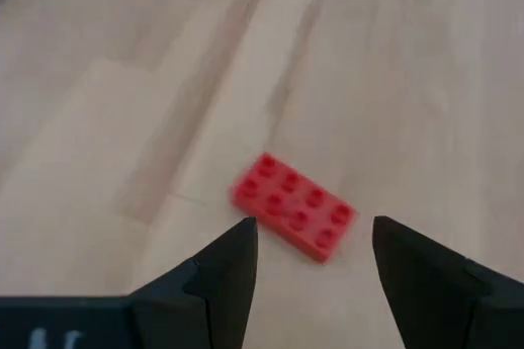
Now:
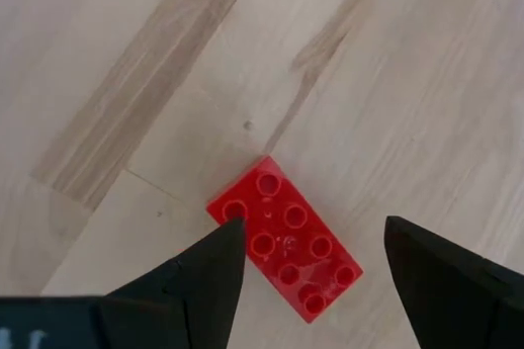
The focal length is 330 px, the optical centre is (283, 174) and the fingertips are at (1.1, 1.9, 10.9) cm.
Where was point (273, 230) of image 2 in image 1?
[280, 194]
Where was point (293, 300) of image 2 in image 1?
[306, 242]
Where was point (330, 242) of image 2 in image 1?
[325, 195]
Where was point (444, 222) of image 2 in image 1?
[407, 168]
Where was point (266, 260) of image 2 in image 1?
[280, 216]
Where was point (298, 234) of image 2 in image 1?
[299, 194]
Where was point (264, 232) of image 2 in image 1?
[274, 197]
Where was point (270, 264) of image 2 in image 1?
[284, 218]
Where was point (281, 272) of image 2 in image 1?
[293, 222]
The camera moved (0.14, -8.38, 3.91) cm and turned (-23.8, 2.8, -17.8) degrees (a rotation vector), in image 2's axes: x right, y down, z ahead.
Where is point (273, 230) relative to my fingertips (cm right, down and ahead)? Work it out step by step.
Match in image 1: (280, 194)
Lens distortion: small
With the camera's turn undone = (280, 194) rotated by (23.8, -2.8, 17.8) degrees = (279, 49)
Disparity in y = 49 - 230 = -181 px
Pixels from centre = 49 - 174 = -125 px
Depth = (focal length * move down - pixels from centre * move ahead) / disparity = (330 * (-8.38) - (-125) * 3.91) / (-181) = (-2765.4 - (-488.75)) / (-181) = -2276.65 / (-181) = 12.6 cm
Right of the camera = (x - centre x) * depth / focal length = (273 - 283) * 12.6 / 330 = -0.4 cm
Down from the camera = (y - centre y) * depth / focal length = (230 - 174) * 12.6 / 330 = 2.1 cm
Offset = (right, down, depth) - fingertips = (-0.4, 2.1, 12.6) - (1.1, 1.9, 10.9) = (-1.5, 0.2, 1.7) cm
Between the fingers? maybe
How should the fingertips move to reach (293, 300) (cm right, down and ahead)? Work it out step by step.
Match in image 1: (306, 242)
Lens distortion: small
With the camera's turn undone = (306, 242) rotated by (23.8, -2.8, 17.8) degrees = (289, 106)
Disparity in y = 106 - 300 = -194 px
Pixels from centre = 106 - 174 = -68 px
Depth = (focal length * move down - pixels from centre * move ahead) / disparity = (330 * (-8.38) - (-68) * 3.91) / (-194) = (-2765.4 - (-265.88)) / (-194) = -2499.52 / (-194) = 12.9 cm
Right of the camera = (x - centre x) * depth / focal length = (293 - 283) * 12.9 / 330 = 0.4 cm
Down from the camera = (y - centre y) * depth / focal length = (300 - 174) * 12.9 / 330 = 4.9 cm
Offset = (right, down, depth) - fingertips = (0.4, 4.9, 12.9) - (1.1, 1.9, 10.9) = (-0.7, 3.0, 2.0) cm
Between the fingers? no
